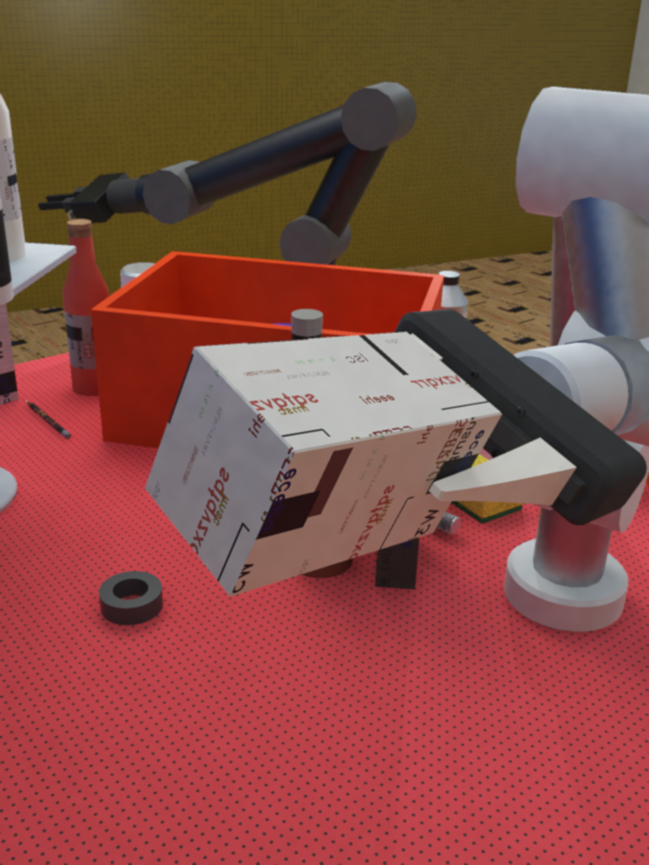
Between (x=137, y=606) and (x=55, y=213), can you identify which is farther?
(x=55, y=213)

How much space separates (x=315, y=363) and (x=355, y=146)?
1.088m

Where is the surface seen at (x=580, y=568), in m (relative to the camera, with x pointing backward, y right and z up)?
(-0.812, 0.228, -0.120)

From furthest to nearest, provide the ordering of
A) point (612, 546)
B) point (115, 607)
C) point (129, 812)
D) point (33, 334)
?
point (33, 334) → point (612, 546) → point (115, 607) → point (129, 812)

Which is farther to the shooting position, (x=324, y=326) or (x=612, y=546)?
(x=324, y=326)

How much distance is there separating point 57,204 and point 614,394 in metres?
1.352

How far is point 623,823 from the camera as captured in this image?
0.634 m

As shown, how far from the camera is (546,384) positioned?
0.505 m

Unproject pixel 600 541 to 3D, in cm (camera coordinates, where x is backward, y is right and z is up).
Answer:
(-80.4, 24.3, -9.5)

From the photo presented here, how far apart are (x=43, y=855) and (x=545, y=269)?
4157 mm

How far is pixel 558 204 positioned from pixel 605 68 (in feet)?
14.127

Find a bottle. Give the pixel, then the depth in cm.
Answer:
[79, 305], 118.8 cm

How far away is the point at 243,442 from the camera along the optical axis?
343 millimetres

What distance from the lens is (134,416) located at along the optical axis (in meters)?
1.100

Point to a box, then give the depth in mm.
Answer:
(312,452), 331 mm

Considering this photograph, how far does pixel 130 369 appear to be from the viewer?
3.522 feet

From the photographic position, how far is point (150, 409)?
109.1 cm

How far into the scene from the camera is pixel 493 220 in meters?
4.504

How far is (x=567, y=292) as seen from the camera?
658mm
